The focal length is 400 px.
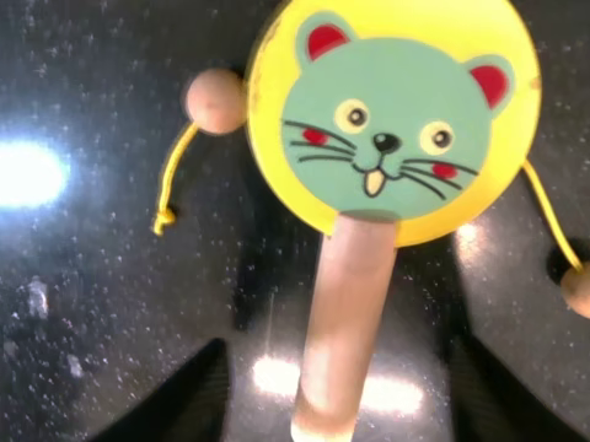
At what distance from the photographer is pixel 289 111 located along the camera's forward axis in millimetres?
64

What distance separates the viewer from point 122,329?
10.7 centimetres

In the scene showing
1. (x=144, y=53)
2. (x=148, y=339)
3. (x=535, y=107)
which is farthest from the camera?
(x=148, y=339)

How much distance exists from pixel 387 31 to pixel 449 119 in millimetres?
16

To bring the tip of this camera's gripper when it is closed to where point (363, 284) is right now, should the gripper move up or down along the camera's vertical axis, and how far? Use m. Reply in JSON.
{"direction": "up", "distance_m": 0.020}

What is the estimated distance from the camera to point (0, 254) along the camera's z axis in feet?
0.337

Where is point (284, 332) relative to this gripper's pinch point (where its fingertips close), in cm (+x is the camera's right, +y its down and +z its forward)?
(-0.7, -0.4, 0.1)

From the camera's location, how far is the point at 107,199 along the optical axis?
0.311ft

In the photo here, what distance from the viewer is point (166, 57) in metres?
0.080

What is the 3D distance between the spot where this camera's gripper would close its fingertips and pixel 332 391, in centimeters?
1.8

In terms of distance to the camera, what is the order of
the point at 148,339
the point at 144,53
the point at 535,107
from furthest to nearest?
1. the point at 148,339
2. the point at 144,53
3. the point at 535,107

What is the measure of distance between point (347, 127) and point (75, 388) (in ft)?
0.357

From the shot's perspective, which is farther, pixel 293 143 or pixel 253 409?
pixel 253 409

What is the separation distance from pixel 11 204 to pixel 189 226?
0.140 feet

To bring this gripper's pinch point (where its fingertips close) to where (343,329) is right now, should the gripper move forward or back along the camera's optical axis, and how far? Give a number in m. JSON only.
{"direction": "back", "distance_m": 0.022}

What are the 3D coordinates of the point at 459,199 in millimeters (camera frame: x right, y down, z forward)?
(28, -4, 67)

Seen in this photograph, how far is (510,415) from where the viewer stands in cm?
6.3

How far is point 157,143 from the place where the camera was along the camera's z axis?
8.8cm

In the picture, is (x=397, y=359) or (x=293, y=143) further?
(x=397, y=359)

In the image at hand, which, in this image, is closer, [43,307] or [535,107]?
[535,107]

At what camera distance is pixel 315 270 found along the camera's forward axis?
93 millimetres

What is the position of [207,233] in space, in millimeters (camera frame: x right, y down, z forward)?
(-20, 3, 94)

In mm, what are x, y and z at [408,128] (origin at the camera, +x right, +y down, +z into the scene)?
(18, -15, 63)

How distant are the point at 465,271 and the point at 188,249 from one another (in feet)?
0.208

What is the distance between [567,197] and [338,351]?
2.19 inches

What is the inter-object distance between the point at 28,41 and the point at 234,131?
4.5 cm

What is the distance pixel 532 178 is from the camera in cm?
7.7
